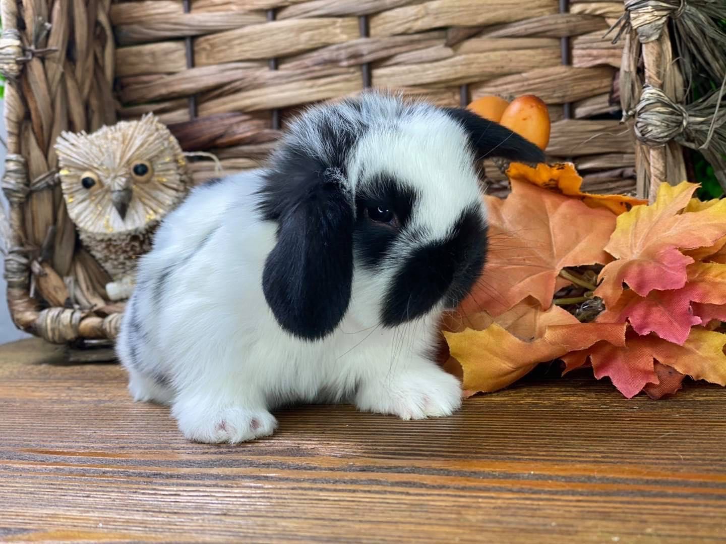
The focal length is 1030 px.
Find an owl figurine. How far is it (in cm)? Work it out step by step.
Location: (120, 191)
Edges: (110, 298), (129, 121)
Apparent size = sqrt((129 - 110)^2 + (298 - 121)^2) = 178 px
Real size ≈ 9.8 cm
Distance from the camera = focal length * real size / apparent size = 1030 * 9.8 / 178 = 56.7 cm
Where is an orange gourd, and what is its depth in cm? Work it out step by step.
Location: (529, 119)
Edges: (511, 101), (549, 142)
Apparent size = sqrt((549 - 511)^2 + (142 - 101)^2) = 56 px
Real size ≈ 2.7 cm
Distance from the camera = focal length * real size / apparent size = 1030 * 2.7 / 56 = 49.7 cm
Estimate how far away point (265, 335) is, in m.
0.41
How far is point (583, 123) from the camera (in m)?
0.57
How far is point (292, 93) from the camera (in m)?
0.60
